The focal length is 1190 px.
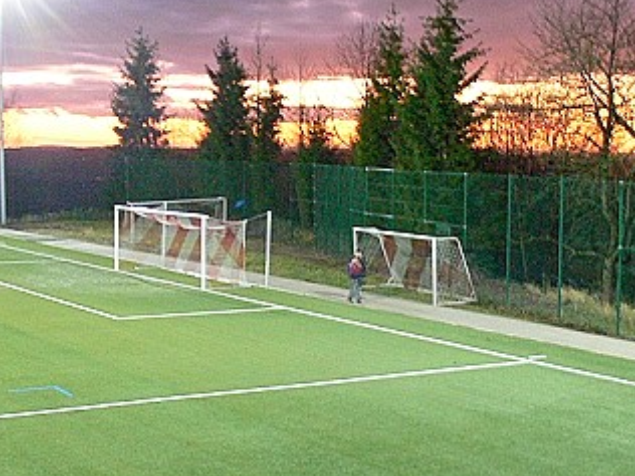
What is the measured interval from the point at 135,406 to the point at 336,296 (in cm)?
1655

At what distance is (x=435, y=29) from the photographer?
44.0 m

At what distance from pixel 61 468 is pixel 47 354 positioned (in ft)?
31.1

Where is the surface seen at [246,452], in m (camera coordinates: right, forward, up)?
(-1.02, 16.95, -3.07)

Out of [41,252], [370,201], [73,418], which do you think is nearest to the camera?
[73,418]

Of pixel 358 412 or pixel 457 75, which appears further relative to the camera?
pixel 457 75

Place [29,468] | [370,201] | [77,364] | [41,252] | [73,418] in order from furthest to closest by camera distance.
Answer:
[41,252], [370,201], [77,364], [73,418], [29,468]

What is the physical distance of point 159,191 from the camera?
65495 millimetres

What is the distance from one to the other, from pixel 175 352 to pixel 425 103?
69.5 ft

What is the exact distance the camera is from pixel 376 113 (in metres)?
51.5

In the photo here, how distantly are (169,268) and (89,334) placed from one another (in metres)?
15.5

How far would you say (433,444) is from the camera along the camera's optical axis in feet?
57.3

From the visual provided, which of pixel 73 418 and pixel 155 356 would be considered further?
pixel 155 356

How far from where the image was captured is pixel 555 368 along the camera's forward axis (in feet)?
78.1

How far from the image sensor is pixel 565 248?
32.5 meters

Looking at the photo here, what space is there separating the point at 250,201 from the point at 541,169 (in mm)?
18620

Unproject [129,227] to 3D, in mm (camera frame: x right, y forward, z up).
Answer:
(-7835, 50184, 404)

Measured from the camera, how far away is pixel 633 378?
75.0 ft

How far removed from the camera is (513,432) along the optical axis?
18.3 meters

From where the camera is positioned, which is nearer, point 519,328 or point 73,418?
point 73,418

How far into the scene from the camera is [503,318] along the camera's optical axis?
31393mm

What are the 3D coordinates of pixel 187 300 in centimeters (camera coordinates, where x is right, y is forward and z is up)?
(-376, 3471, -181)

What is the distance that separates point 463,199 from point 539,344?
9.69 meters
